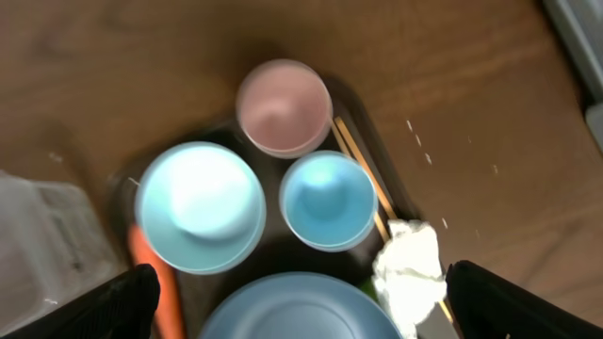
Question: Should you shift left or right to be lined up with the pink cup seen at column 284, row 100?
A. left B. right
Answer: A

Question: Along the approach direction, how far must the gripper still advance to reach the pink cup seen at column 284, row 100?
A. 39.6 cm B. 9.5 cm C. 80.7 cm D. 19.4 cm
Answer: D

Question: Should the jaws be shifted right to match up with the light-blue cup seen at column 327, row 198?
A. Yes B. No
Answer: A

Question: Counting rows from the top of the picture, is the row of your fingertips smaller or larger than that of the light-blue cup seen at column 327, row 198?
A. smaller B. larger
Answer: B

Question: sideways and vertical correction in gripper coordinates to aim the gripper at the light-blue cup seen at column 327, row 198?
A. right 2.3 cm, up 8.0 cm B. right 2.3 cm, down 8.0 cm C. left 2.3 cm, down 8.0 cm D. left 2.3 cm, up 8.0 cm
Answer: B

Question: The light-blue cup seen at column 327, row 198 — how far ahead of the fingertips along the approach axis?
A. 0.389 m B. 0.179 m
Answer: B

